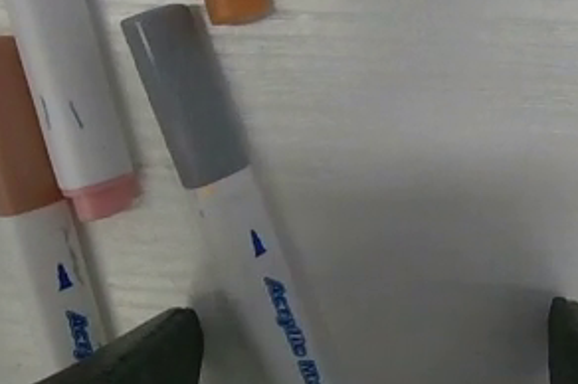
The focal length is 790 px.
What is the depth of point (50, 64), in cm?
13.1
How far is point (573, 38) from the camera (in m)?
0.136
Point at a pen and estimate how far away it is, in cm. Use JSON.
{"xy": [179, 68], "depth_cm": 13.4}
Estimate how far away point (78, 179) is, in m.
0.134
